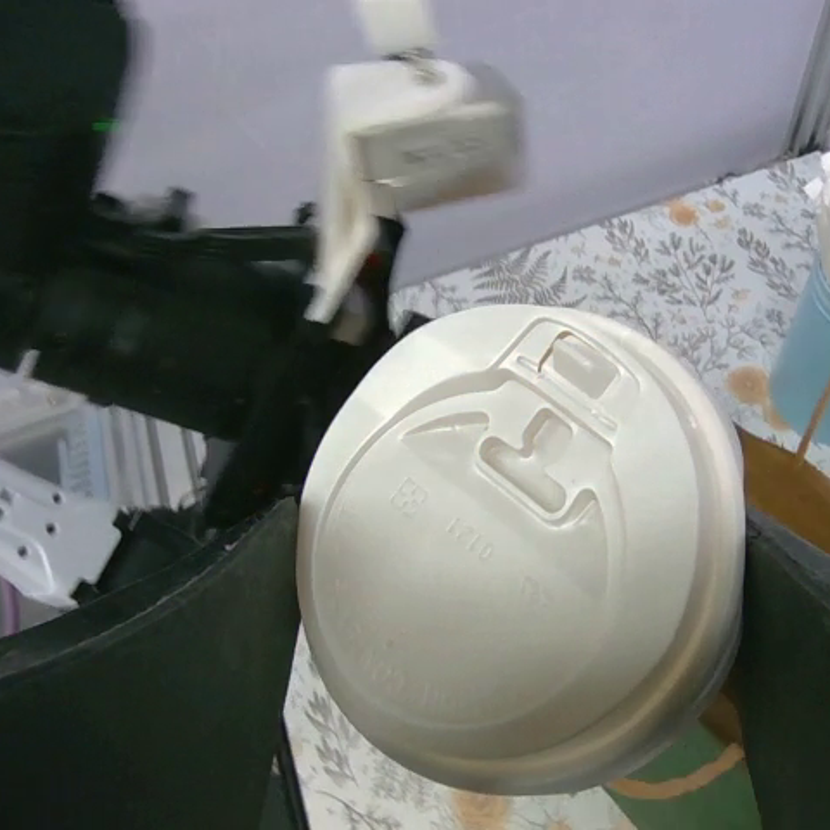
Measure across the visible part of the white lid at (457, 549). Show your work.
True span ≈ 7.7 cm
Edge pixels: (300, 549), (742, 549)
Apparent span = 742 - 300 = 442 px
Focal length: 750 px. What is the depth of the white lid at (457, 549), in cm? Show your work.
Depth = focal length · true span / apparent span = 750 · 7.7 / 442 = 13.1 cm
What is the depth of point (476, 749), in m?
0.118
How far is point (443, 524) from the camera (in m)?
0.127
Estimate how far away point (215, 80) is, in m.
0.574
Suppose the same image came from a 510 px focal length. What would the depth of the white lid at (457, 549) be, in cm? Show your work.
Depth = focal length · true span / apparent span = 510 · 7.7 / 442 = 8.9 cm
